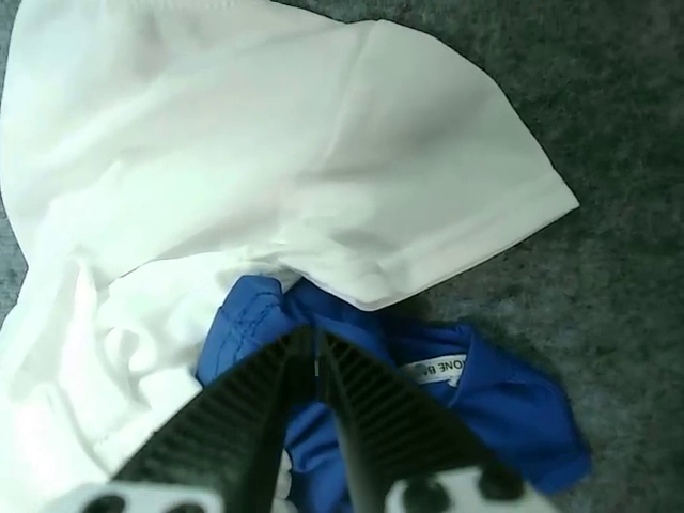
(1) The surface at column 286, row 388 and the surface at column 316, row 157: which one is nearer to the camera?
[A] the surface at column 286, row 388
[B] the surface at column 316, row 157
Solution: A
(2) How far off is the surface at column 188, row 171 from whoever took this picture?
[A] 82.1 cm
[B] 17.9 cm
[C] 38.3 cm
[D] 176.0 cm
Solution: B
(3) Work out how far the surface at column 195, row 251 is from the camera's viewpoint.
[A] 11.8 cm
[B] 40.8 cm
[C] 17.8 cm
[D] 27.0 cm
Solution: C
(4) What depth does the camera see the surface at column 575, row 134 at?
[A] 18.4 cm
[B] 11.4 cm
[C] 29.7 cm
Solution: A
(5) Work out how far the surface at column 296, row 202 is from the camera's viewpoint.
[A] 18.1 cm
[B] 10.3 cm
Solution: A
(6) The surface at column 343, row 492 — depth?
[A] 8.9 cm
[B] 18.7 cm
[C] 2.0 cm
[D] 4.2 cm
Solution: B
